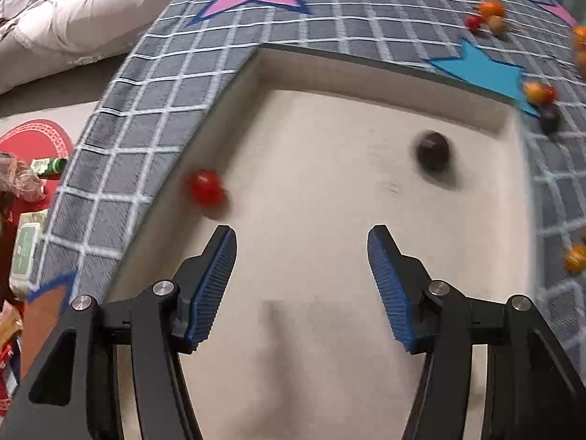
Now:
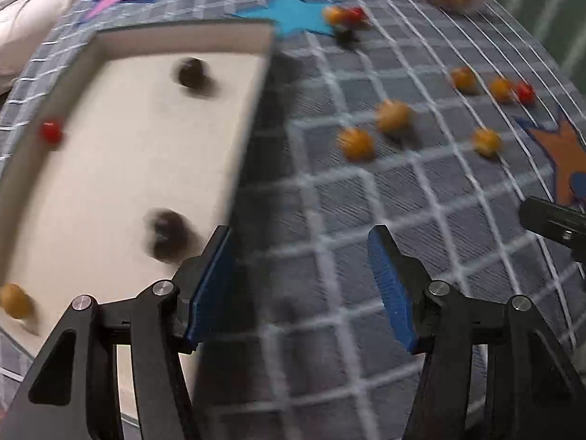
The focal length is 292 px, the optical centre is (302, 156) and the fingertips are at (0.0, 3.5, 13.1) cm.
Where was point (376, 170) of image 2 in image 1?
[583, 282]
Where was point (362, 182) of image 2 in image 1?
[575, 294]
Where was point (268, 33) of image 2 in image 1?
[510, 115]
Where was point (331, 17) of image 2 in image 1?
[532, 93]
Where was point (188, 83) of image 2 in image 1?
[424, 162]
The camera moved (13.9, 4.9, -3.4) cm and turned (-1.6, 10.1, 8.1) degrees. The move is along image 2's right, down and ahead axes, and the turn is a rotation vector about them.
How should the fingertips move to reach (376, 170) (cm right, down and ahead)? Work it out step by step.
Same point in image 1: (583, 282)
Lens distortion: too large to triangulate
Depth by eye ~ 19.0 cm
Right of the camera ~ 5.0 cm
Down from the camera ~ 0.9 cm
Offset = (right, down, depth) - fingertips = (5.0, 0.9, 19.0) - (0.0, 3.5, 13.1) = (5.0, -2.6, 5.9) cm
Between the fingers? no
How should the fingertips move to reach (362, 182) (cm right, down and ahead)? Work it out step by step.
Same point in image 1: (575, 294)
Lens distortion: too large to triangulate
Depth by eye ~ 18.5 cm
Right of the camera = (x - centre x) * depth / focal length = (362 - 302) * 18.5 / 292 = 3.8 cm
Down from the camera = (y - centre y) * depth / focal length = (182 - 156) * 18.5 / 292 = 1.6 cm
Offset = (right, down, depth) - fingertips = (3.8, 1.6, 18.5) - (0.0, 3.5, 13.1) = (3.8, -1.9, 5.4) cm
Between the fingers? no
